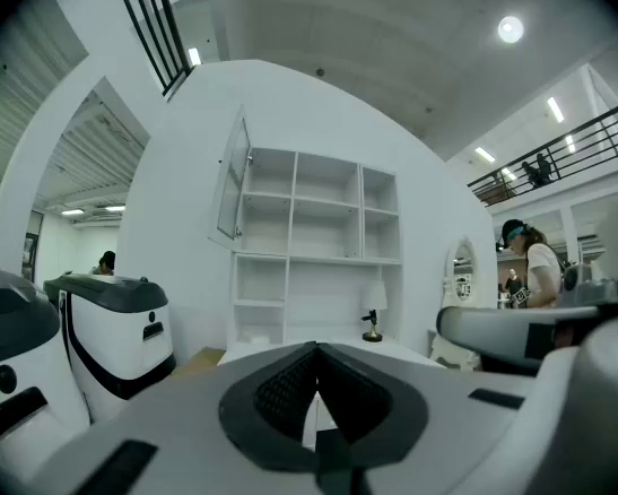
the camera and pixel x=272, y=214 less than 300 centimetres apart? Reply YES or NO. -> YES
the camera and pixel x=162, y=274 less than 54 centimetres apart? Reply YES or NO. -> NO
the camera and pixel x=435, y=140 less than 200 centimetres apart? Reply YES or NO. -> NO
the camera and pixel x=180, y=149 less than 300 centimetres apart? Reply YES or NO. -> YES
